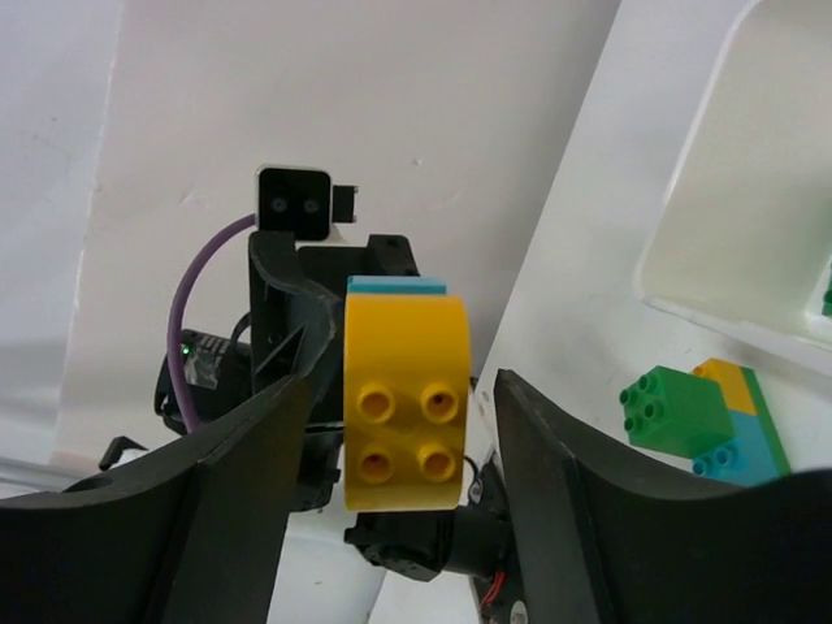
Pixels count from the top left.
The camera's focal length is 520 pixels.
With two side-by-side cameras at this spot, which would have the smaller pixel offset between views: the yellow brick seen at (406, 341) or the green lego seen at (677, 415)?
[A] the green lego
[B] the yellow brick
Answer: [A] the green lego
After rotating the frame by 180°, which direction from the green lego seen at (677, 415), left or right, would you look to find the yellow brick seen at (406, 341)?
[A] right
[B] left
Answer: [A] right
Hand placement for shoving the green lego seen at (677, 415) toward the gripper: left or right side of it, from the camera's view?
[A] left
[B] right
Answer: [B] right
